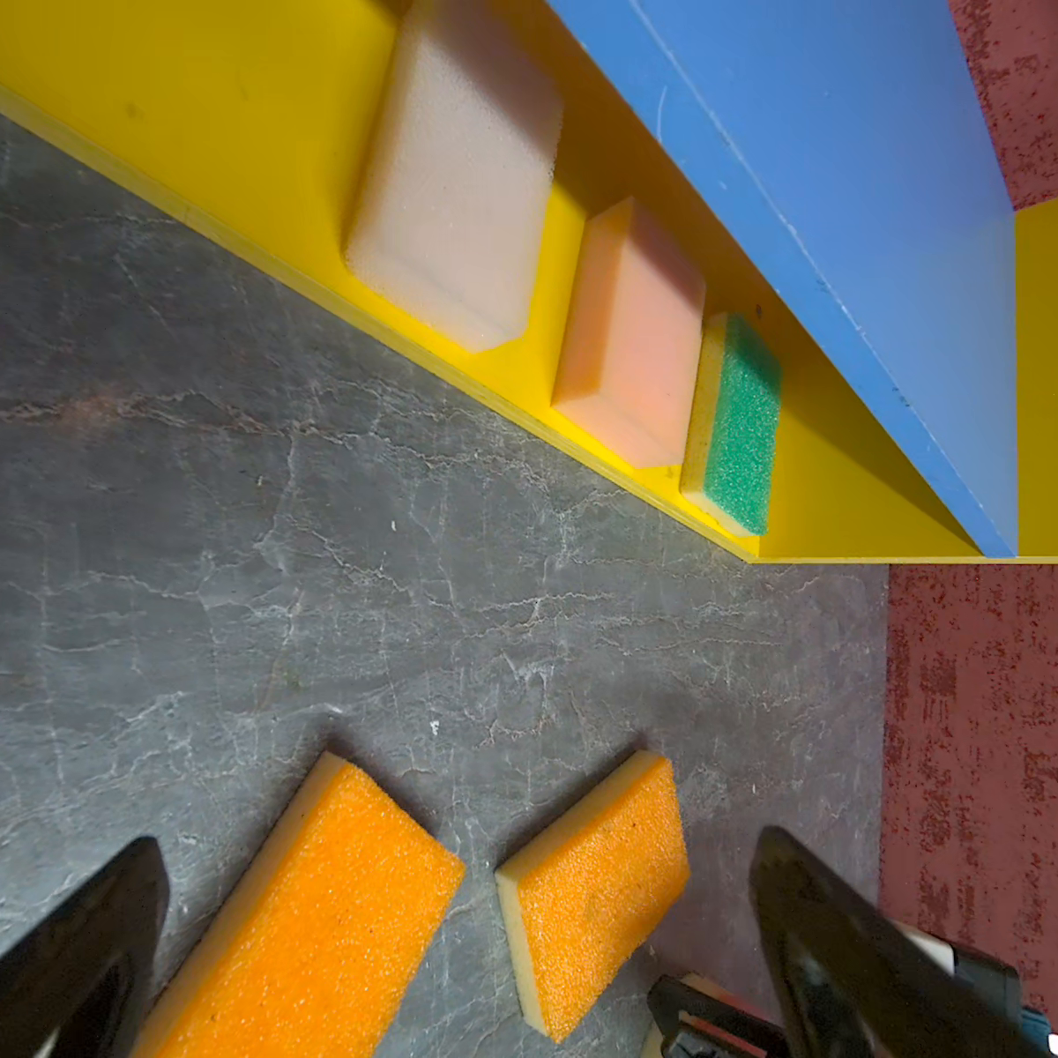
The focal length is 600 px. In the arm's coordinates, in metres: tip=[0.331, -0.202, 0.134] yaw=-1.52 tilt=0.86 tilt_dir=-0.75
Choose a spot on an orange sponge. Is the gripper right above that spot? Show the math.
Orange sponge: pixel (292, 982)
Going straight down, the gripper lands at: (200, 724)
Gap right in the image ≈ 0.023 m
Gap up in the image ≈ -0.073 m
Image right, in the arm's axes = (cos(yaw), sin(yaw)) = (cos(-1.52), sin(-1.52)) = (0.051, -0.999)
Image up, in the arm's axes = (-sin(yaw), cos(yaw)) = (0.999, 0.051)
Move = gap right × image right + gap up × image up = 0.023 × (0.051, -0.999) + (-0.073) × (0.999, 0.051) = (-0.072, -0.027) m
New position = tip + move = (0.331, -0.202) + (-0.072, -0.027) = (0.259, -0.229) m
Length of the move = √((-0.072)² + (-0.027)²) = 0.077 m
Lined up (within 0.02 m)? 0.077 ≥ 0.02, so no
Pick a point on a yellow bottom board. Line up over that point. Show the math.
Yellow bottom board: pixel (215, 100)
Going straight down, the gripper lands at: (200, 724)
Gap right in the image ≈ -0.008 m (measured in the arm's xy plane; from this camera angle, the point appears right of the landing spot)
Gap up in the image ≈ 0.185 m
Image right, in the arm's axes = (cos(yaw), sin(yaw)) = (cos(-1.52), sin(-1.52)) = (0.051, -0.999)
Image up, in the arm's axes = (-sin(yaw), cos(yaw)) = (0.999, 0.051)
Move = gap right × image right + gap up × image up = -0.008 × (0.051, -0.999) + 0.185 × (0.999, 0.051) = (0.184, 0.017) m
New position = tip + move = (0.331, -0.202) + (0.184, 0.017) = (0.515, -0.185) m
Length of the move = √(0.184² + 0.017²) = 0.185 m
Lined up before moving (within 0.02 m)? 0.185 ≥ 0.02, so no
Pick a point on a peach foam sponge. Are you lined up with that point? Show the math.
Peach foam sponge: pixel (638, 292)
Going straight down, the gripper lands at: (200, 724)
Gap right in the image ≈ 0.178 m
Gap up in the image ≈ 0.169 m
Image right, in the arm's axes = (cos(yaw), sin(yaw)) = (cos(-1.52), sin(-1.52)) = (0.051, -0.999)
Image up, in the arm's axes = (-sin(yaw), cos(yaw)) = (0.999, 0.051)
Move = gap right × image right + gap up × image up = 0.178 × (0.051, -0.999) + 0.169 × (0.999, 0.051) = (0.178, -0.169) m
New position = tip + move = (0.331, -0.202) + (0.178, -0.169) = (0.509, -0.371) m
Length of the move = √(0.178² + (-0.169)²) = 0.245 m
Lined up (within 0.02 m)? 0.245 ≥ 0.02, so no
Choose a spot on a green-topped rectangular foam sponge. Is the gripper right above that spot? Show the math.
Green-topped rectangular foam sponge: pixel (739, 383)
Going straight down, the gripper lands at: (200, 724)
Gap right in the image ≈ 0.295 m
Gap up in the image ≈ 0.153 m
Image right, in the arm's axes = (cos(yaw), sin(yaw)) = (cos(-1.52), sin(-1.52)) = (0.051, -0.999)
Image up, in the arm's axes = (-sin(yaw), cos(yaw)) = (0.999, 0.051)
Move = gap right × image right + gap up × image up = 0.295 × (0.051, -0.999) + 0.153 × (0.999, 0.051) = (0.168, -0.287) m
New position = tip + move = (0.331, -0.202) + (0.168, -0.287) = (0.499, -0.489) m
Length of the move = √(0.168² + (-0.287)²) = 0.333 m
Lined up (within 0.02 m)? 0.333 ≥ 0.02, so no
